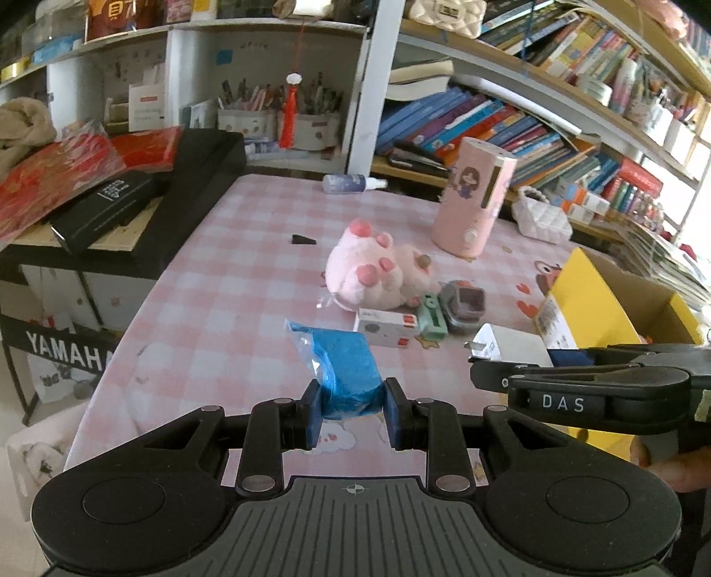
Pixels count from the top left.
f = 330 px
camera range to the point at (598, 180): 65 cm
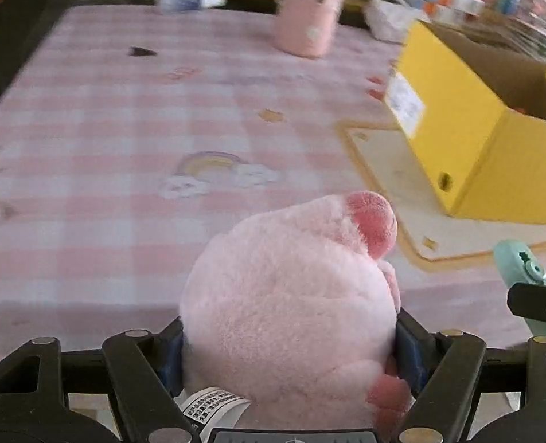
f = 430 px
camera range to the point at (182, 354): 11 cm
